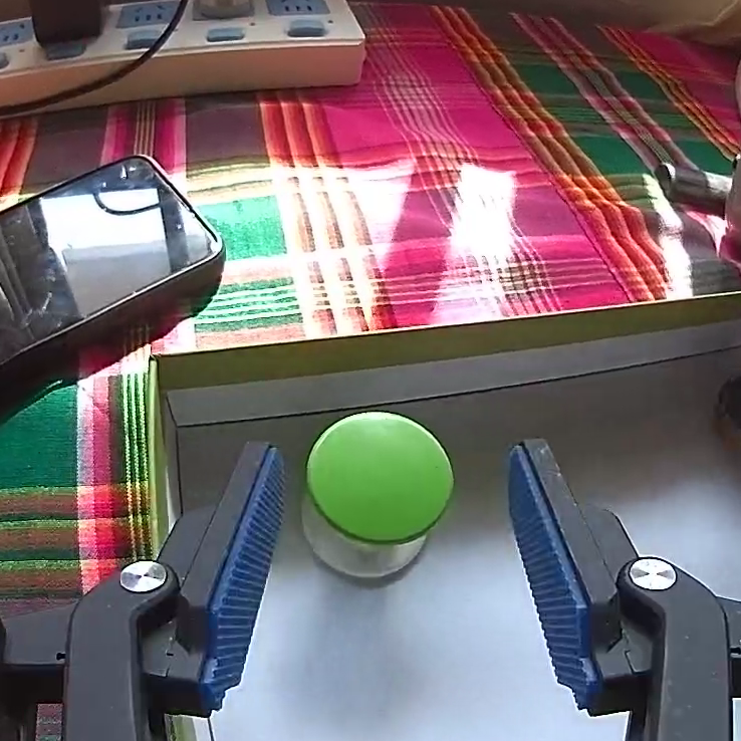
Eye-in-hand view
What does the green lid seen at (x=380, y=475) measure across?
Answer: 1.3 inches
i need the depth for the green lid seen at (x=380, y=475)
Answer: 5.4 inches
